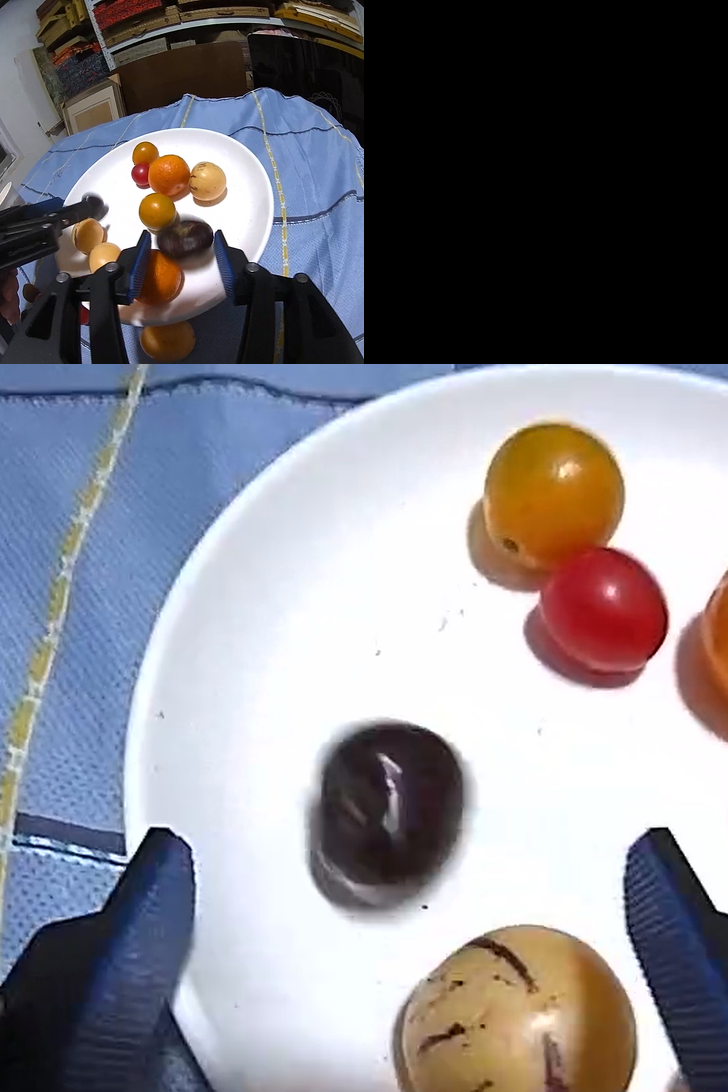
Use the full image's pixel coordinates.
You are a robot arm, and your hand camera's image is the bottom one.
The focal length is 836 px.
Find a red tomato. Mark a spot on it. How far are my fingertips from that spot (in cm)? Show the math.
Where the fingertips would meet: at (404, 855), depth ~ 13.1 cm
Red tomato: at (605, 609), depth ~ 18.9 cm
Forward = object depth - fingertip depth = 18.9 - 13.1 = 5.8 cm
Right of the fingertips ~ 4.6 cm
Down from the fingertips ~ -4.1 cm
Straight-line distance = sqrt(forward**2 + right**2 + down**2) = sqrt(5.8**2 + 4.6**2 + (-4.1)**2) = 8.5 cm
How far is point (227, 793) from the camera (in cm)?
16.1
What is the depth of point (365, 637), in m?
0.20
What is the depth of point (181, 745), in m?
0.16
